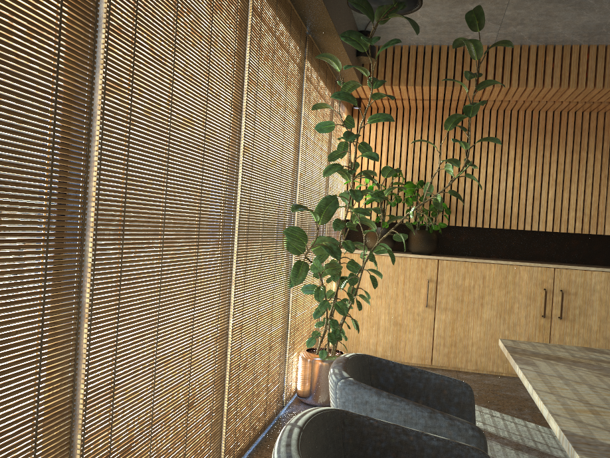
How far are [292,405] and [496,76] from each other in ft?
12.6

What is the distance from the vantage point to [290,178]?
4.50 meters

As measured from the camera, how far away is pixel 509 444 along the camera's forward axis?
4.36 m

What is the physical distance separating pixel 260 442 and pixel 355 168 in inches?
86.6

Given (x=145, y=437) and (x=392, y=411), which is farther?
(x=145, y=437)

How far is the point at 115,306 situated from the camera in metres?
2.06

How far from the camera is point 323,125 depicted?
4861 millimetres

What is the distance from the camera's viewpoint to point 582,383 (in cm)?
246

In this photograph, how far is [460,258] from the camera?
6.62 meters

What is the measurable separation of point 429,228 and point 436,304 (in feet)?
3.91

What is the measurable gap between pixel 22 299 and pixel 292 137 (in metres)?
3.10

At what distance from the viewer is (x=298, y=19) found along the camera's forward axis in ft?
14.5

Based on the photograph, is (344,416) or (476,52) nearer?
(344,416)

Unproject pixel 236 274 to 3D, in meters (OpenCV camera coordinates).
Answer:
(-0.39, 0.26, 3.37)

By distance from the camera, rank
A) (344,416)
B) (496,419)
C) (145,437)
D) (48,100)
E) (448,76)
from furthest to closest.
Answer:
(448,76) → (496,419) → (145,437) → (344,416) → (48,100)

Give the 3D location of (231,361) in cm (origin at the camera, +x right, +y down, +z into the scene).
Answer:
(-42, 77, 338)

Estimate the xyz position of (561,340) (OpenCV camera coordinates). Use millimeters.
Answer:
(2787, 1212, 6405)

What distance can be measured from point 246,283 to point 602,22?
13.4 feet

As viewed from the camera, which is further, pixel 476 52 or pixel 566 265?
pixel 566 265

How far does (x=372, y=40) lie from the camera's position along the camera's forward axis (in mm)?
3904

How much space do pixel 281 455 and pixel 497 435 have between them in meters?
3.57

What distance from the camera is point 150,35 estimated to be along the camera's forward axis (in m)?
2.19

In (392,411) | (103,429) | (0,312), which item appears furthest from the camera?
(392,411)
